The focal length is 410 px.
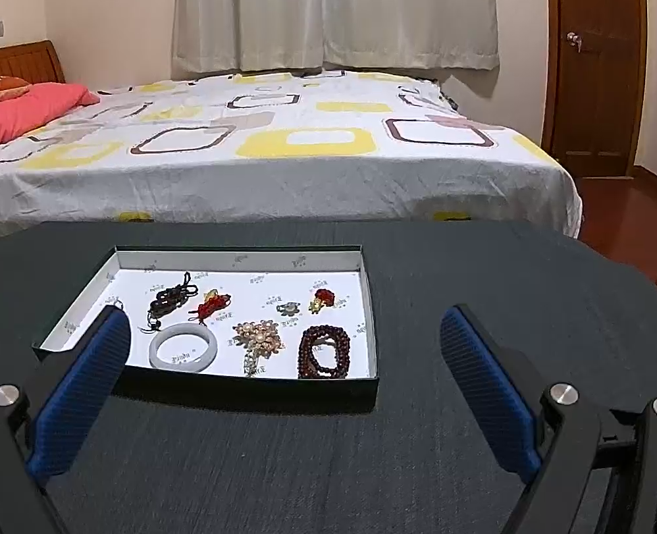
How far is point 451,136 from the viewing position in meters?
0.78

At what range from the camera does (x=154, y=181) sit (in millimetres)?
680

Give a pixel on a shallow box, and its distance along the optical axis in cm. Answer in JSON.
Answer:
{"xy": [216, 384], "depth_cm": 31.5}

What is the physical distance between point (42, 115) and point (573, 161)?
271.8cm

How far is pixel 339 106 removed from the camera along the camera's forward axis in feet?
3.52

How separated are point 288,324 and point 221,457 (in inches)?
6.52

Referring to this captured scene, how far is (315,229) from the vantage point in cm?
64.0

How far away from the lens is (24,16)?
1447mm

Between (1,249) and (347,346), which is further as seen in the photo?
(1,249)

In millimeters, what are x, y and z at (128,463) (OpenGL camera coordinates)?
(-150, -164, -267)

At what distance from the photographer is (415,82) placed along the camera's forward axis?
1.63 metres

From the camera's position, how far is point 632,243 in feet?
5.01

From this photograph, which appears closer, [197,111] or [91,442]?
[91,442]

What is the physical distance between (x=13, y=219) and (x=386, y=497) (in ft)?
2.95

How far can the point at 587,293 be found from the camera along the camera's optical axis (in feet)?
1.44

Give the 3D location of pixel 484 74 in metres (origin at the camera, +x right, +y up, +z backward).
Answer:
(0.840, 0.962, -1.830)

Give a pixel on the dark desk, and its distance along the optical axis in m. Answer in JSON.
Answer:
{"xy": [288, 486], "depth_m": 0.266}

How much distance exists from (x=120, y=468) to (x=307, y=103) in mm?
1098

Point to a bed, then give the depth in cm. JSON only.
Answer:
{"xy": [221, 157], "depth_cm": 67.9}

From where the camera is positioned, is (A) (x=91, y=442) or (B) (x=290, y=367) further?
(B) (x=290, y=367)
